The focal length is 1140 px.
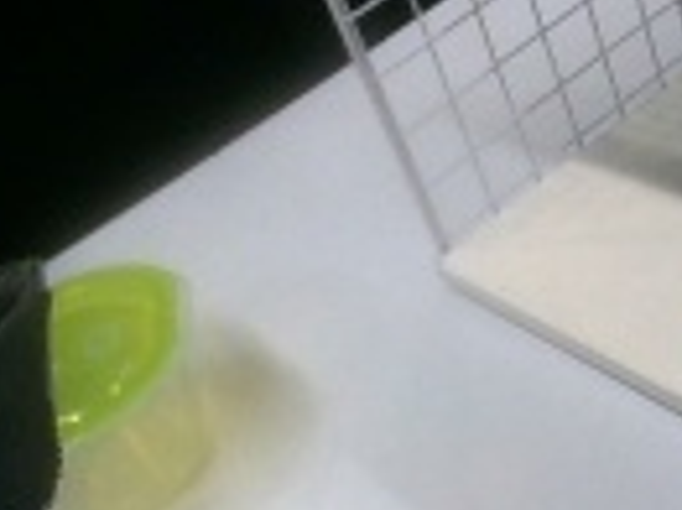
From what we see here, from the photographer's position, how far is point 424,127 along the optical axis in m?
0.577

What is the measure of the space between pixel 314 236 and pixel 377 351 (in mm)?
101

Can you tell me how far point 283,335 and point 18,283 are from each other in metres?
0.394

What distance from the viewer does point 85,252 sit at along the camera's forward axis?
61.3 cm

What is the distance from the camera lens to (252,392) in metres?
0.461

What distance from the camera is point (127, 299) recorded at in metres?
0.438

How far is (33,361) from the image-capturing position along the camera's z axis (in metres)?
0.090

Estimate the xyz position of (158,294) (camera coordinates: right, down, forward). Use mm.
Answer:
(-69, 15, 431)

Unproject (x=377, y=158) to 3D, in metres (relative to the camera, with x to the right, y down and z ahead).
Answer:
(0.019, -0.048, 0.572)

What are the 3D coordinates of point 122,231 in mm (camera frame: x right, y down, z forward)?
(-118, -13, 618)

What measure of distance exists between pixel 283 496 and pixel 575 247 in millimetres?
145

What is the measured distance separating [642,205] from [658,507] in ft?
0.453

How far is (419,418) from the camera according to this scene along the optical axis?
0.410 metres

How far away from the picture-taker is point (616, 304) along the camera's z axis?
0.399 meters

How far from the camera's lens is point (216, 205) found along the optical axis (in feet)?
1.963

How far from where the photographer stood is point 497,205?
1.626 feet

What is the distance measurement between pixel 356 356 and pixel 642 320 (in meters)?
0.119
